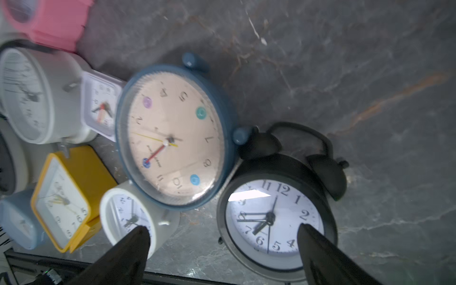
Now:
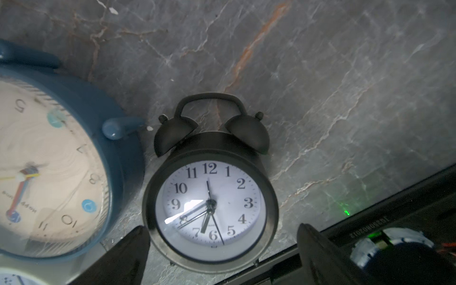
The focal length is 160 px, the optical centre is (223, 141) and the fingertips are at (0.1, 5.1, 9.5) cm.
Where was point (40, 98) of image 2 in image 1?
[204, 99]
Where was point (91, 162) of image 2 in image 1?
[211, 151]
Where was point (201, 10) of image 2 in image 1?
[343, 58]
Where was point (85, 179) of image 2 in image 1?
[201, 160]
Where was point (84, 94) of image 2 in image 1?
[225, 102]
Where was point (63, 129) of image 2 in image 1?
[203, 121]
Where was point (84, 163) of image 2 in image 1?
[205, 150]
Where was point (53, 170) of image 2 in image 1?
[183, 145]
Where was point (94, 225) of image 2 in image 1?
[192, 194]
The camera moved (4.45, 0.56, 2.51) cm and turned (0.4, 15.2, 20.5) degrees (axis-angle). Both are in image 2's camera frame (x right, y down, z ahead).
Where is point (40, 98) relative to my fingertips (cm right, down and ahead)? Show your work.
Match in image 1: (204, 99)
Lens distortion: small
Corrected for the turn = (204, 99) rotated by (-0.4, -15.2, -20.5) degrees = (144, 115)
Disparity in x = 144 - 40 = 104 px
Pixels from centre = 144 - 223 = -79 px
Depth = (focal length * move right - pixels from centre * move ahead) / disparity = (160 * 4.45 - (-79) * 2.51) / 104 = (712 - (-198.29)) / 104 = 910.29 / 104 = 8.8 cm
Right of the camera: about -10.2 cm
Down from the camera: about -2.2 cm
From the fingertips = (right, down, depth) - fingertips = (-10.2, -2.2, 8.8) - (0.1, 5.1, 9.5) = (-10.3, -7.3, -0.7) cm
Between the fingers? no
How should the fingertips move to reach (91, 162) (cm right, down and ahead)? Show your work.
Match in image 1: (211, 151)
Lens distortion: small
Corrected for the turn = (211, 151) rotated by (-0.4, -15.2, -20.5) degrees = (172, 164)
Disparity in x = 172 - 91 = 81 px
Pixels from centre = 172 - 223 = -51 px
Depth = (focal length * move right - pixels from centre * move ahead) / disparity = (160 * 4.45 - (-51) * 2.51) / 81 = (712 - (-128.01)) / 81 = 840.01 / 81 = 10.4 cm
Right of the camera: about -8.6 cm
Down from the camera: about 1.2 cm
From the fingertips = (right, down, depth) - fingertips = (-8.6, 1.2, 10.4) - (0.1, 5.1, 9.5) = (-8.7, -3.9, 0.9) cm
Between the fingers? no
